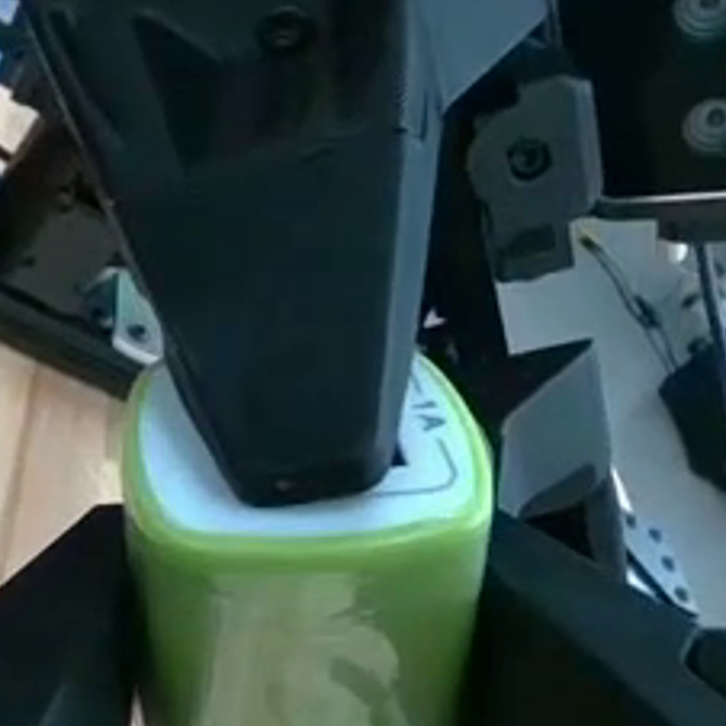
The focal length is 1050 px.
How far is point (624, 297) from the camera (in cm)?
390.6
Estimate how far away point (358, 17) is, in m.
0.101
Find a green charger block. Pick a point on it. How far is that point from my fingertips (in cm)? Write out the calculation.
Where the fingertips would meet: pixel (312, 560), depth ≈ 10.9 cm
Green charger block: pixel (313, 599), depth ≈ 7.9 cm
Forward = object depth - fingertip depth = 7.9 - 10.9 = -3.0 cm
Right of the fingertips ≈ -0.3 cm
Down from the fingertips ≈ -0.2 cm
Distance = √(forward² + right² + down²) = √((-3.0)² + (-0.3)² + (-0.2)²) = 3.0 cm
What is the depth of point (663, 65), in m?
0.156
